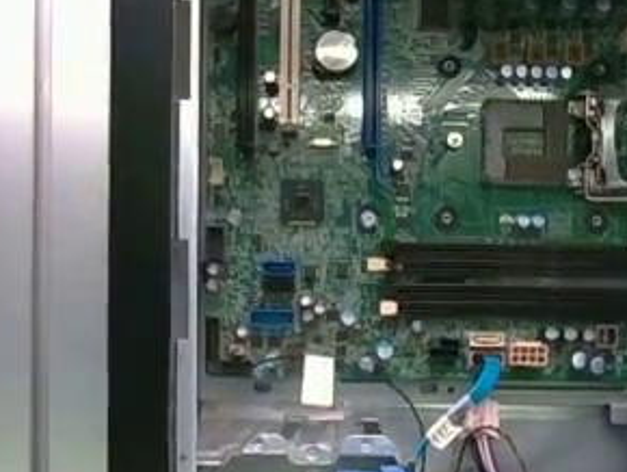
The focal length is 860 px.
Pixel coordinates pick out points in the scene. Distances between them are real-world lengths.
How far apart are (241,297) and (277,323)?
0.023m

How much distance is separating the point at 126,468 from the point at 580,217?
0.867 ft

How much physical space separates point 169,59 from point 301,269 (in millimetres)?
168

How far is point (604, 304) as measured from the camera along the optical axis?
1.368ft

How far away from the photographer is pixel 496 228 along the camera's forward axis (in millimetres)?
427

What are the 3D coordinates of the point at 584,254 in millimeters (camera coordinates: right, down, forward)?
(135, 9, 420)

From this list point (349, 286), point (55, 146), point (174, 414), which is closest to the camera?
point (174, 414)

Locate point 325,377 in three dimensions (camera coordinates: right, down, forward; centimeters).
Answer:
(0.5, 6.2, 37.0)

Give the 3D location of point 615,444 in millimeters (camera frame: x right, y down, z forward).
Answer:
(156, 107, 424)

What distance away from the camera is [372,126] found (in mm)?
432

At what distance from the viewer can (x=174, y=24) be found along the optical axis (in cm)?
28.2

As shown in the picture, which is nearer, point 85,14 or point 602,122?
point 602,122

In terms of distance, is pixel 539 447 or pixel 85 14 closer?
pixel 539 447

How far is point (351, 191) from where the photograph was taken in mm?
431

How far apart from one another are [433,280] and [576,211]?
8.0cm

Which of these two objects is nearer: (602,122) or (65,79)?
(602,122)

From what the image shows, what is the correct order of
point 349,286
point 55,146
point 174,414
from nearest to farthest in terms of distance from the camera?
point 174,414 < point 349,286 < point 55,146

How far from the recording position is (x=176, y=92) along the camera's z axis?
28.0 centimetres

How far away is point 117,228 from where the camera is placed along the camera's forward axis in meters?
0.272

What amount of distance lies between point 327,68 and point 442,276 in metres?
0.116

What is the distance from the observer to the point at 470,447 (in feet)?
1.373

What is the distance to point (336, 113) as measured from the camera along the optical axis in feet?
1.427

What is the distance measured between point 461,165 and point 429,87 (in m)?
0.042
